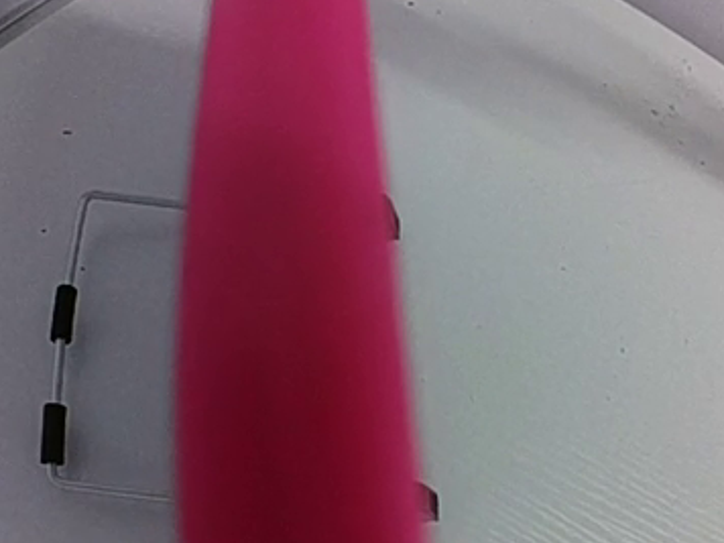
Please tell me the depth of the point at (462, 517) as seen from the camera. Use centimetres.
Around 30.5 centimetres
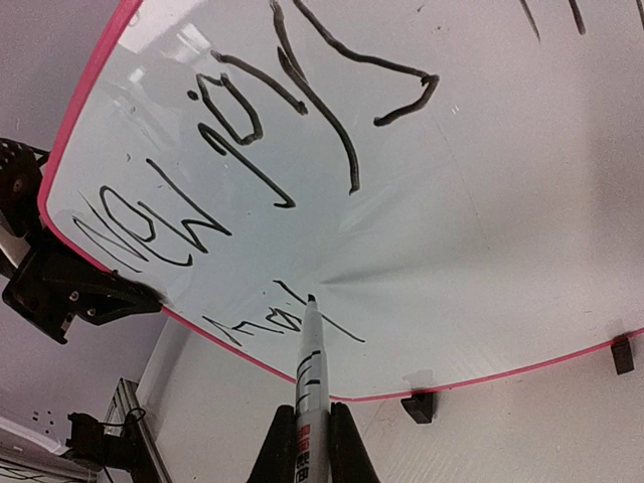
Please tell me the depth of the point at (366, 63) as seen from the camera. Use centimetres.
Around 8.0 centimetres
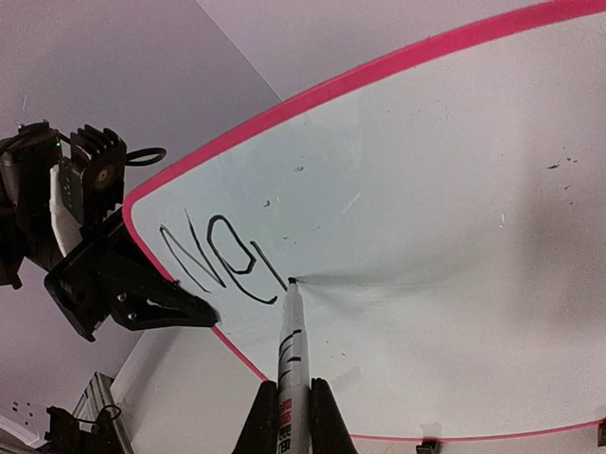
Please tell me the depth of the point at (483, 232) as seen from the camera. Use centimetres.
Around 9.8 centimetres
